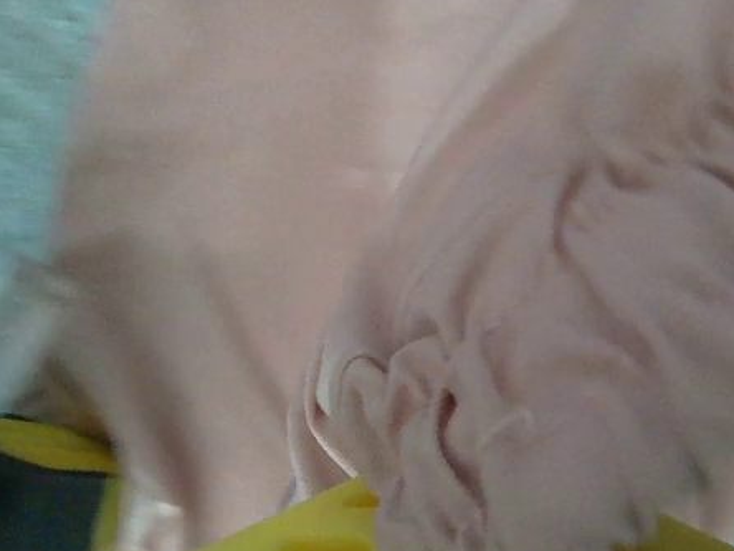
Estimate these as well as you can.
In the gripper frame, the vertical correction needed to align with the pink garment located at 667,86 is 3.2 centimeters up.
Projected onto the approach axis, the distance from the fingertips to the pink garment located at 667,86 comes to 13.9 centimeters.
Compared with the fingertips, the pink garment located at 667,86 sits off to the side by 6.9 centimeters right.
